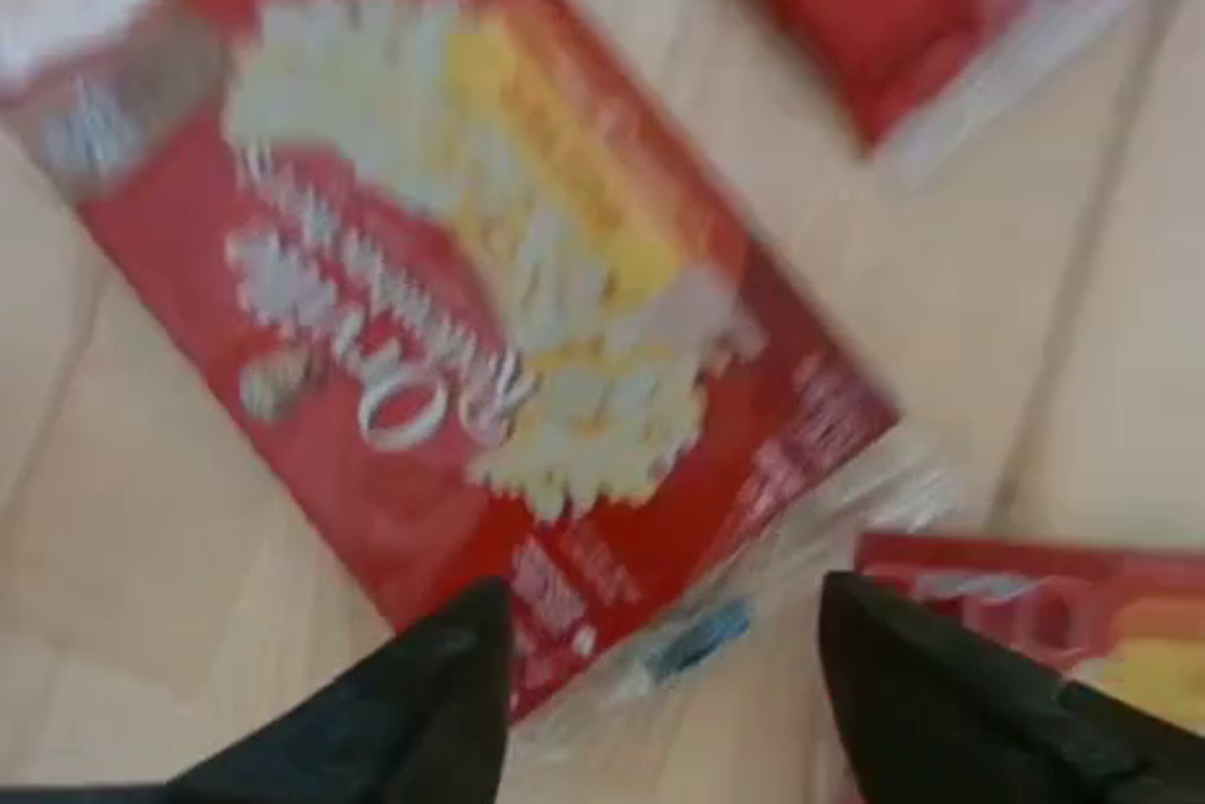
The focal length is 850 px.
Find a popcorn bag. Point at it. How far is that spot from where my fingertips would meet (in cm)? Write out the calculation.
Where the fingertips would meet: at (667, 616), depth ~ 11.0 cm
Popcorn bag: at (441, 318), depth ~ 16.1 cm
Ahead = object depth - fingertip depth = 16.1 - 11.0 = 5.1 cm
Right of the fingertips ~ -3.8 cm
Down from the fingertips ~ -4.8 cm
Distance = sqrt(ahead**2 + right**2 + down**2) = sqrt(5.1**2 + (-3.8)**2 + (-4.8)**2) = 8.0 cm
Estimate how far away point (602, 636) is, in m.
0.163
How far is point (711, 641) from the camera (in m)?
0.170
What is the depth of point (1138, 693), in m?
0.156
